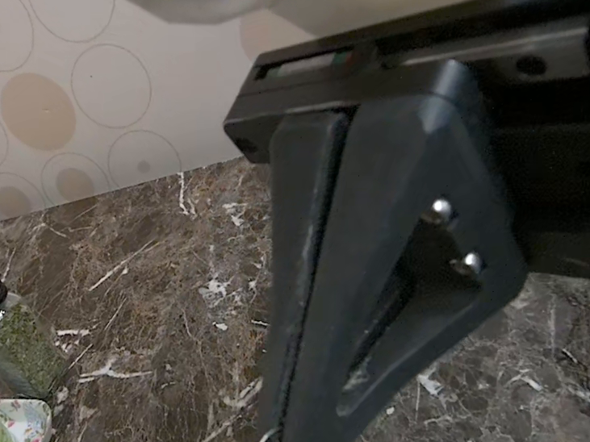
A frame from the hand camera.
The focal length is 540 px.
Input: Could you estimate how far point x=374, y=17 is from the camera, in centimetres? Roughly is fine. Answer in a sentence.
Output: From the viewpoint of this photo, point x=374, y=17 is 15 cm away.
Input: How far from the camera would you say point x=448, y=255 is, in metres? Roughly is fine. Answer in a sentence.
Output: Point x=448, y=255 lies at roughly 0.14 m from the camera.
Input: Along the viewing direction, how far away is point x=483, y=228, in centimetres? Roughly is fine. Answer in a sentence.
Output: Looking through the camera, point x=483, y=228 is about 14 cm away.
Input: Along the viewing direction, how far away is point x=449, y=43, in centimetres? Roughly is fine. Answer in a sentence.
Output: From where the picture was taken, point x=449, y=43 is about 14 cm away.
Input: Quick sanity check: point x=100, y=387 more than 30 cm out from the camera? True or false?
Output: True.
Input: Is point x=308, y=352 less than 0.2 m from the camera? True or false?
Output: True.
